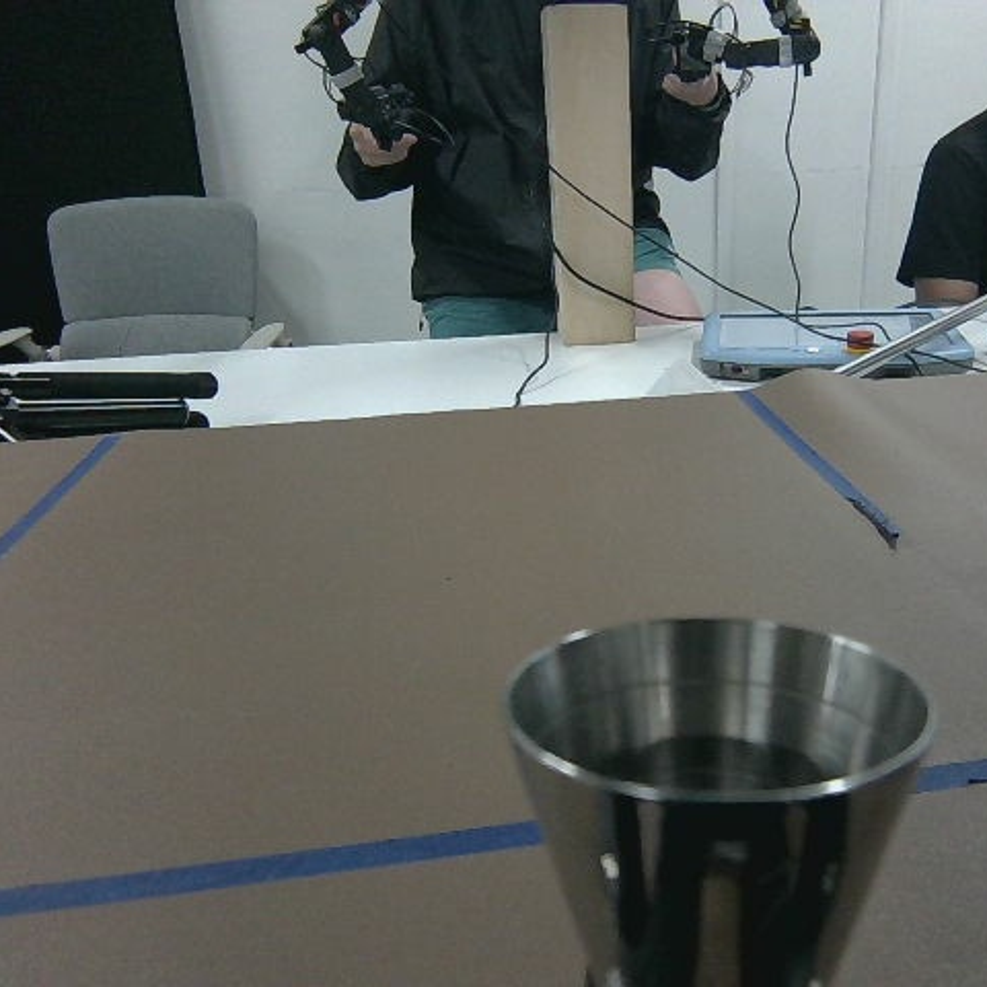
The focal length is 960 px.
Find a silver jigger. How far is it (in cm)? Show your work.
Location: (718, 858)
Edge pixels: (533, 802), (901, 802)
Size in pixels = 901 − 533 = 368 px
True size ≈ 6.8 cm
Depth = focal length × true size / size in pixels = 960 × 6.8 / 368 = 17.7 cm
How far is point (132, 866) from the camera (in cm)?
25.4
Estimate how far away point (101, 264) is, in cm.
204.3
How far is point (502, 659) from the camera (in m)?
0.344
